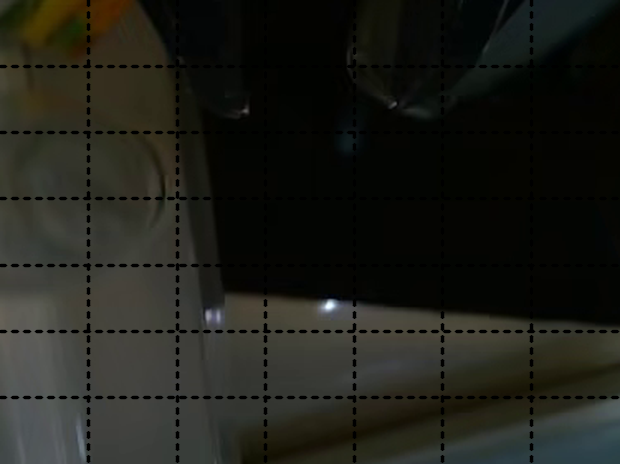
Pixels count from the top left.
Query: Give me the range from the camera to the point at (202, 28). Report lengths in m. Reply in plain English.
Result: It's 0.077 m away.
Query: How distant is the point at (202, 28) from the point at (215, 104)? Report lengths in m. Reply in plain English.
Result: It comes to 0.017 m.
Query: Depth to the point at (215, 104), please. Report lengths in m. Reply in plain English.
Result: Around 0.092 m.
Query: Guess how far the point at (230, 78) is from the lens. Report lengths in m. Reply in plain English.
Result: Roughly 0.087 m from the viewpoint.
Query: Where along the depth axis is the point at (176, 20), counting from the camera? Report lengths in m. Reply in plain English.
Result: The camera is 0.076 m from the point at (176, 20).
